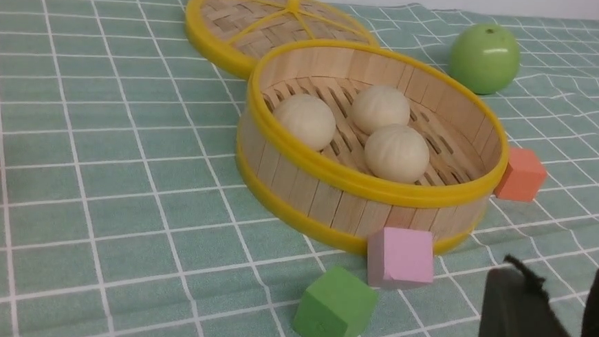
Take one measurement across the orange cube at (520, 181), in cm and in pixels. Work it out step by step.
Real size ≈ 4.8 cm
Endpoints: (513, 200), (532, 151)
Size in pixels = √((532 − 513)² + (200 − 151)²) = 53 px
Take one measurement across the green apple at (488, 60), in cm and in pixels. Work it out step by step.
Real size ≈ 7.8 cm
Endpoints: (457, 38), (513, 77)
Size in pixels = √((513 − 457)² + (77 − 38)²) = 68 px
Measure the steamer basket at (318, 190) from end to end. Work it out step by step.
Real size ≈ 19.6 cm
Endpoints: (247, 99), (488, 202)
Size in pixels = √((488 − 247)² + (202 − 99)²) = 262 px
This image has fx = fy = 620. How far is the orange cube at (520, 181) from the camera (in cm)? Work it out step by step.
Distance = focal length × real size ÷ size in pixels = 620 × 4.8 ÷ 53 = 56.2 cm
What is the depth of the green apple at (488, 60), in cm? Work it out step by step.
Distance = focal length × real size ÷ size in pixels = 620 × 7.8 ÷ 68 = 71.1 cm
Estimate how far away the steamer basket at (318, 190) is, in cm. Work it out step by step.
Distance = focal length × real size ÷ size in pixels = 620 × 19.6 ÷ 262 = 46.4 cm
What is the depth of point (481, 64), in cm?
69.4
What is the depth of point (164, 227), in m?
0.423
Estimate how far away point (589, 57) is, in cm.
92.8
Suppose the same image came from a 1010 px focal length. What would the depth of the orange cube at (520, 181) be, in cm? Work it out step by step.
Distance = focal length × real size ÷ size in pixels = 1010 × 4.8 ÷ 53 = 91.5 cm
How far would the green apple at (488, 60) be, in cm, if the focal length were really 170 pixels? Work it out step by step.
Distance = focal length × real size ÷ size in pixels = 170 × 7.8 ÷ 68 = 19.5 cm
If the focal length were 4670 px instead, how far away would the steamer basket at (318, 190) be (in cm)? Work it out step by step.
Distance = focal length × real size ÷ size in pixels = 4670 × 19.6 ÷ 262 = 349.4 cm
